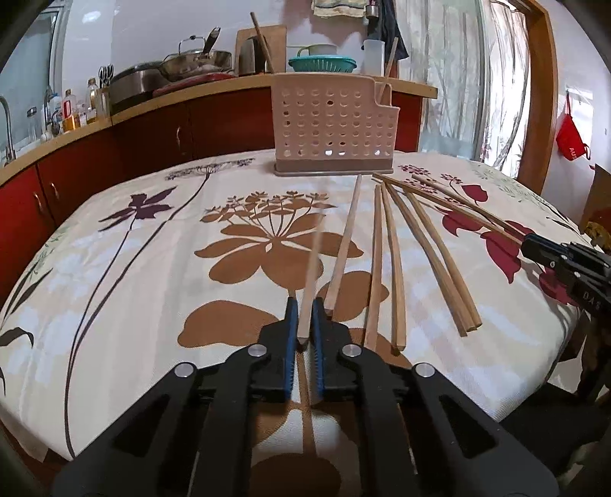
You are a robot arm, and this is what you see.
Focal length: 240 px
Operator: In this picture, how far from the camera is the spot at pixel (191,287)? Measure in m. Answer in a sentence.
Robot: The camera is separated from the spot at pixel (191,287) by 0.147m.
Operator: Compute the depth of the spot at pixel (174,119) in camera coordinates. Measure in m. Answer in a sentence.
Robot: Along the camera's viewing axis, the spot at pixel (174,119) is 0.598m out.
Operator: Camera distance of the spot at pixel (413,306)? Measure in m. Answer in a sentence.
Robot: The spot at pixel (413,306) has a depth from the camera of 0.133m.
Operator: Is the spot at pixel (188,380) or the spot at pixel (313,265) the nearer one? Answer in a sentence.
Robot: Between the spot at pixel (188,380) and the spot at pixel (313,265), the one closer to the camera is the spot at pixel (188,380).
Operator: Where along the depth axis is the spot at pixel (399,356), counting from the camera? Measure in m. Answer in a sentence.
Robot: The range from the camera to the spot at pixel (399,356) is 0.106m.
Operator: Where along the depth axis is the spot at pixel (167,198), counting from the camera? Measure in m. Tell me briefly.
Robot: The spot at pixel (167,198) is at a depth of 0.277m.
